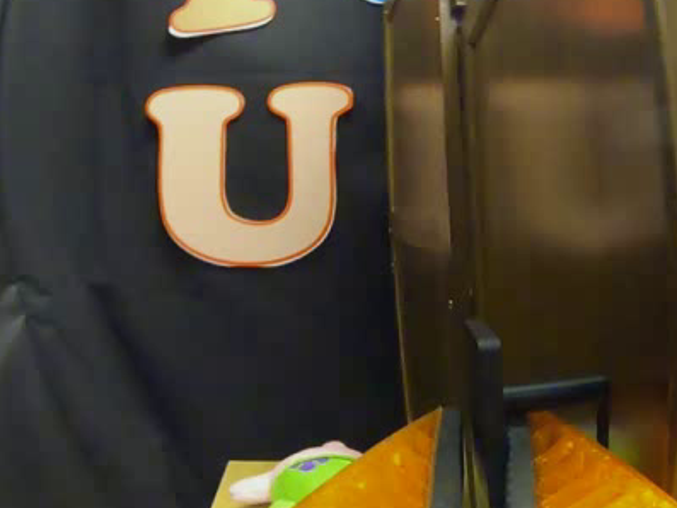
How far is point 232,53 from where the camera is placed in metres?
0.809

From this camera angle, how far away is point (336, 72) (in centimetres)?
81.0

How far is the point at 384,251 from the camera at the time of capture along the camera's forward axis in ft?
2.824

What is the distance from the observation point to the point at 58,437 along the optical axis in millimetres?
743

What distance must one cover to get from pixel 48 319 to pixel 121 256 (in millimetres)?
180

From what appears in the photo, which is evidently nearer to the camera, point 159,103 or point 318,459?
point 318,459

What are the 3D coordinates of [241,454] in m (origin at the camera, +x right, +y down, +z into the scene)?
(-0.199, 0.428, 0.961)

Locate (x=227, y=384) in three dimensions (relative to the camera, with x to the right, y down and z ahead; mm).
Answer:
(-200, 260, 923)

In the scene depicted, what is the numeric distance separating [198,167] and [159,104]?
0.133m

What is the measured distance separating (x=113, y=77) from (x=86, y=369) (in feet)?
1.761

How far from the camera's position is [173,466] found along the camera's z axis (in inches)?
36.71

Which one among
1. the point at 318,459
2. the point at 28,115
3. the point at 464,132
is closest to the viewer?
the point at 464,132

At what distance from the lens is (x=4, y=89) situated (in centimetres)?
71.5

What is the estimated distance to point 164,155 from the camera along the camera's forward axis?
0.836m

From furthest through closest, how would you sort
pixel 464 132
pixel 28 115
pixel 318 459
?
1. pixel 28 115
2. pixel 318 459
3. pixel 464 132

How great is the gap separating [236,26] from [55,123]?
34.8 cm

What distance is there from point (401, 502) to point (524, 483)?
0.079 ft

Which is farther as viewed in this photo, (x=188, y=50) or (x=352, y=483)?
(x=188, y=50)

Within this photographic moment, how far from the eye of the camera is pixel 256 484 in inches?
24.23

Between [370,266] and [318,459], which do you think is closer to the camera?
[318,459]

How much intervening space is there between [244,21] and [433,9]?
21.23 inches

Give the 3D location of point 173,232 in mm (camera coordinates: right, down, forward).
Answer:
(-270, -30, 861)

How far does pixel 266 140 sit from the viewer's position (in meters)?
0.829
